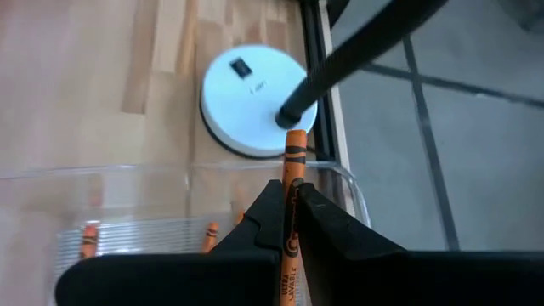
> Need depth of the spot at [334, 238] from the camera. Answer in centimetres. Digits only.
6.5
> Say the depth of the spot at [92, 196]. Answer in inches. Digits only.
9.4
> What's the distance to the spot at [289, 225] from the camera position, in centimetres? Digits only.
9.6
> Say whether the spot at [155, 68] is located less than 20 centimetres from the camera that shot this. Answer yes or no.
no
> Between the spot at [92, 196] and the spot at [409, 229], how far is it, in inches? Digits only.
55.6
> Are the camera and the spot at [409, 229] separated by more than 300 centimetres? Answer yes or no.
no
